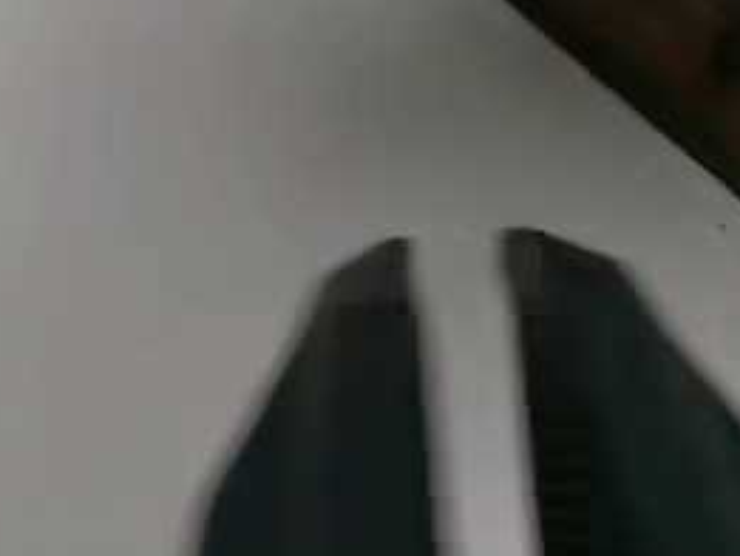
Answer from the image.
Relative to the camera, is point [730, 495] farther off than point [525, 160]?
no
How far back from the lens is point [83, 29]? Roughly is fine.
roughly 21 centimetres
Quick one: depth of point [392, 7]? Roughly is fine.
roughly 21 centimetres
How far away from the viewer does point [474, 109] sit? Roughly is fine.
roughly 21 centimetres
Judging from the image, how far is point [616, 24] from point [730, 495]? Roughly is fine.
roughly 15 centimetres
At what distance from the camera does point [616, 24] appear? Roughly is fine.
roughly 20 centimetres
Report the depth value at point [4, 477]. Roughly is fine.
roughly 20 centimetres
